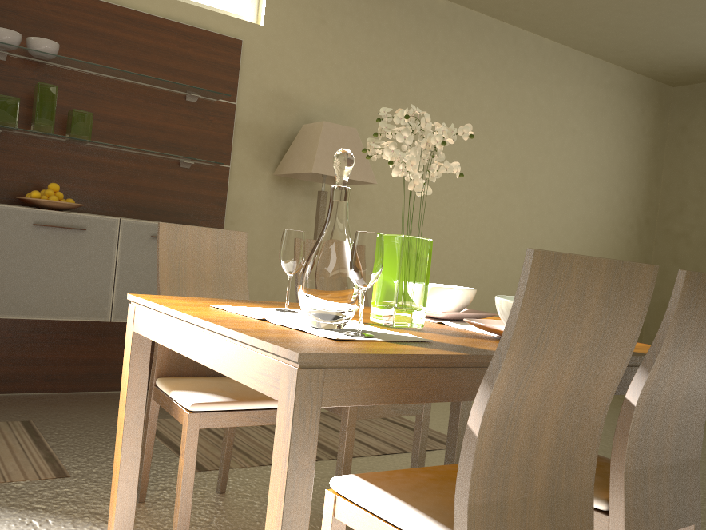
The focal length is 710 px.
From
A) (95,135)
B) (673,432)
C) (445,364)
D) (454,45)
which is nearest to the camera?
(445,364)

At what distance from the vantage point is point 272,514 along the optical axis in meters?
1.30

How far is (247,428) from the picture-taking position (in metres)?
3.69

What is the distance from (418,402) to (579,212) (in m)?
5.58

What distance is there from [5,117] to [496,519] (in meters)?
3.30

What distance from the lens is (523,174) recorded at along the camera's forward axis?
6.15 meters

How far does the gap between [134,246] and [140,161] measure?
0.62 metres

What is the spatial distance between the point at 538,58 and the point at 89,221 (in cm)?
414

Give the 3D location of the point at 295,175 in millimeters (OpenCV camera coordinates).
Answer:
(-386, -604, 4787)

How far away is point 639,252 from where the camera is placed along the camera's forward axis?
719 cm

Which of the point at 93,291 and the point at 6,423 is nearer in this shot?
the point at 6,423

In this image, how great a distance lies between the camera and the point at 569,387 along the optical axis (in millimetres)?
1353

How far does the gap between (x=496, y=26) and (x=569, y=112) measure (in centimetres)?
113

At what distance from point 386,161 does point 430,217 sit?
60 cm

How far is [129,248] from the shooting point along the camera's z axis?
386cm

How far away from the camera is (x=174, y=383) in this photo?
7.83 ft

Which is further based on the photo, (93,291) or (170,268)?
(93,291)

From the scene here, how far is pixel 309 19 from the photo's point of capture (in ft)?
15.9

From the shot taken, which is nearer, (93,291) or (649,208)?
(93,291)

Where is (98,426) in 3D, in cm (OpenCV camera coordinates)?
(-125, 80, 345)

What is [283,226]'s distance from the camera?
4840mm

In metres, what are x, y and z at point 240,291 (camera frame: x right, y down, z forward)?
(-0.43, 0.10, 2.69)

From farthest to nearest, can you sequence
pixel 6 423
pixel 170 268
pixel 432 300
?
pixel 6 423 → pixel 170 268 → pixel 432 300
